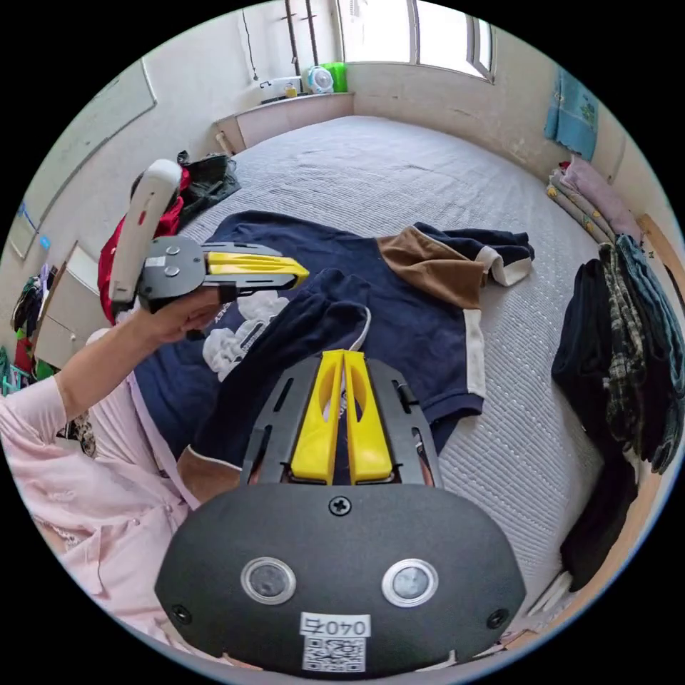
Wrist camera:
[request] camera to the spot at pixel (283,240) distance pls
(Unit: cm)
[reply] 34.2
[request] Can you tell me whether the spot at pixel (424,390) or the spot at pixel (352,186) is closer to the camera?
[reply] spot at pixel (424,390)
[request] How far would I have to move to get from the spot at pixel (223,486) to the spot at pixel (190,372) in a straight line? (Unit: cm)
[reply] 18.3
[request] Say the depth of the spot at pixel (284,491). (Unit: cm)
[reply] 4.6
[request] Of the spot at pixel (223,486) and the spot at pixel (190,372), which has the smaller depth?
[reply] spot at pixel (223,486)
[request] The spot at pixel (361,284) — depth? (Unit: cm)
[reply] 29.7
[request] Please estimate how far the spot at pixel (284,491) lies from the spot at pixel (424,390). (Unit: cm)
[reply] 22.5
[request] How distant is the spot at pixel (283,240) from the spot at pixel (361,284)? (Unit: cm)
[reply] 18.5
